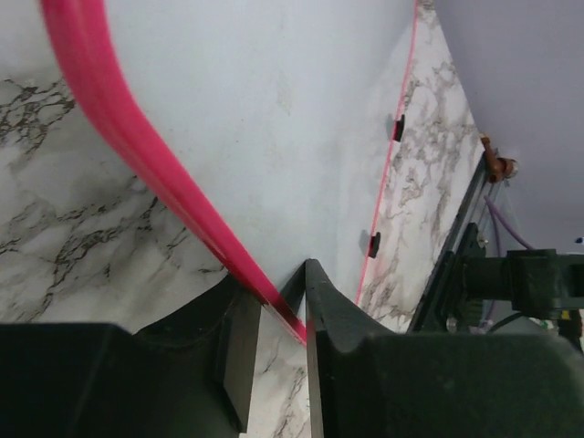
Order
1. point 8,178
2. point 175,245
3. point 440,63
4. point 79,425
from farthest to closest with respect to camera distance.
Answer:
point 440,63, point 175,245, point 8,178, point 79,425

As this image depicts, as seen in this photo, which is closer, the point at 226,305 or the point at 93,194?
the point at 226,305

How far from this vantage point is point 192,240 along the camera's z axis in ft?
0.810

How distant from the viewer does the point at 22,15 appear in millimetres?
189

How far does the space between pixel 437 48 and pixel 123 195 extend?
1.802 feet

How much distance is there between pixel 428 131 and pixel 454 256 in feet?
0.629

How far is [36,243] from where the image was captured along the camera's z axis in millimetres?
185

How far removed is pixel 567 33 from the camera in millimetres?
533

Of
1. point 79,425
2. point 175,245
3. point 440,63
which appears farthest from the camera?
point 440,63

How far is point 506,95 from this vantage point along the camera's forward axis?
62.8 cm

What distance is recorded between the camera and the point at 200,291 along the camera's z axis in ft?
0.810

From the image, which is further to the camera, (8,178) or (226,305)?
(8,178)

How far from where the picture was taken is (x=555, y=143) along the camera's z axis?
2.093 ft

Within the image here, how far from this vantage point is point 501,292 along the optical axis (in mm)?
490

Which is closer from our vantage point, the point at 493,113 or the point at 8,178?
the point at 8,178

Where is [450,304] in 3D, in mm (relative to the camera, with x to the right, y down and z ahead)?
(220, 114, 502)

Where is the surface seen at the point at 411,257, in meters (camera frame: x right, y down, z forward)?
(0.149, 0.044, 0.452)

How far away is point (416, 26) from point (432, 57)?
54mm

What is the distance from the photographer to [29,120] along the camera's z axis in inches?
7.36

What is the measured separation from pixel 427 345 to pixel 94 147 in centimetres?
22.5

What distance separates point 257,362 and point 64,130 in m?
0.203

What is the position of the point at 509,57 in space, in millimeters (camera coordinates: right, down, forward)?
(359, -276, 590)

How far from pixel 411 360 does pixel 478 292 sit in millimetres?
554
